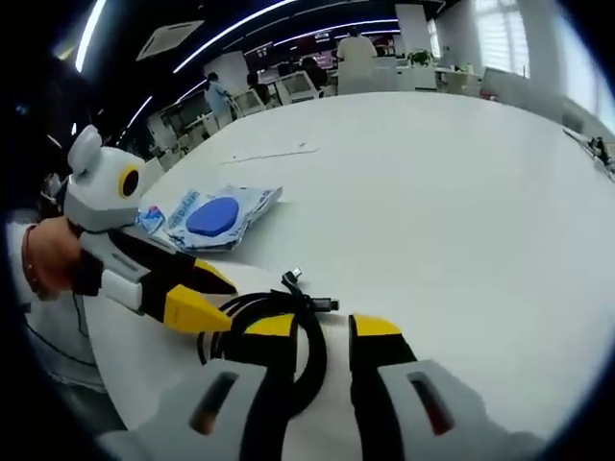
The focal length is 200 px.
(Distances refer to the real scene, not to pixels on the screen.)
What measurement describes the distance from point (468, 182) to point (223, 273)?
1.065 feet

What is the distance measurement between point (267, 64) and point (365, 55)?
175.0cm

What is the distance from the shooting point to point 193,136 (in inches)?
156.19

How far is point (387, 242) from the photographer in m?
0.184

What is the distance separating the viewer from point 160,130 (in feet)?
12.239

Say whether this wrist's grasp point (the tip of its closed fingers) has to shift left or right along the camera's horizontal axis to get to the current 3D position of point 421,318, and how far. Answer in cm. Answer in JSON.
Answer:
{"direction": "right", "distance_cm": 6.6}

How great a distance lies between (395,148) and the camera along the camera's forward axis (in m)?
0.307

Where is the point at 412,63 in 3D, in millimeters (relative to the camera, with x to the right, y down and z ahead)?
(1466, -2485, 2117)

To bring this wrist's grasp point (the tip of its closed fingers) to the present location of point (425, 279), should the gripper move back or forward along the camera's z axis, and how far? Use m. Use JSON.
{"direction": "forward", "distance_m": 0.019}

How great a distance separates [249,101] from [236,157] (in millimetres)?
2680

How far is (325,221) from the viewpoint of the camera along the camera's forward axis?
0.225 m

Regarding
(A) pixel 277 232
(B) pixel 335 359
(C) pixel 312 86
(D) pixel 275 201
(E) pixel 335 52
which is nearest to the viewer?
(B) pixel 335 359

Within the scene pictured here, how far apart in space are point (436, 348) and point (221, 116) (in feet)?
12.953

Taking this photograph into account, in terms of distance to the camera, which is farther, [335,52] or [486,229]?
[335,52]

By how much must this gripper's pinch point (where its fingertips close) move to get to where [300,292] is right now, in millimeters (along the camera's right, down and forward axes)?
(-25, -1, 26)

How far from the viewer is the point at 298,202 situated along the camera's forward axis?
10.36 inches

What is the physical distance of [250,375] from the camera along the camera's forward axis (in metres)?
0.053

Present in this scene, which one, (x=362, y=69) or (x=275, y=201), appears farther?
(x=362, y=69)

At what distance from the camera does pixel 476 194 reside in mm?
192

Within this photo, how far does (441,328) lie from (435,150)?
0.281 metres

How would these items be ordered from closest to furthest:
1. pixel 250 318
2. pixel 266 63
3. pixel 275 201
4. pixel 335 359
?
pixel 335 359, pixel 250 318, pixel 275 201, pixel 266 63

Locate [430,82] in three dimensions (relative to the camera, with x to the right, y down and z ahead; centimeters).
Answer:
(283.6, -357.4, 352.6)

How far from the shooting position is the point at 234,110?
306.3 cm

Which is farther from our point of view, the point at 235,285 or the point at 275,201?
the point at 275,201

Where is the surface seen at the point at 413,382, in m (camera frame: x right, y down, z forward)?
(0.032, 0.053, 0.046)

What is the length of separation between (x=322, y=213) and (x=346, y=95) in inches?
30.28

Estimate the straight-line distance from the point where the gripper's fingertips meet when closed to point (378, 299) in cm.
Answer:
4.2
